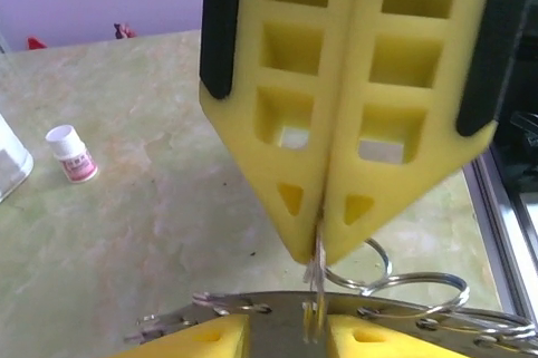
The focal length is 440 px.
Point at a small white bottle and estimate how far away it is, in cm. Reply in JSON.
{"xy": [76, 161], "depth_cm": 40.6}
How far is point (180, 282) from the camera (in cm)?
31.2
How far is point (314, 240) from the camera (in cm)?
8.4
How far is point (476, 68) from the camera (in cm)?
7.0
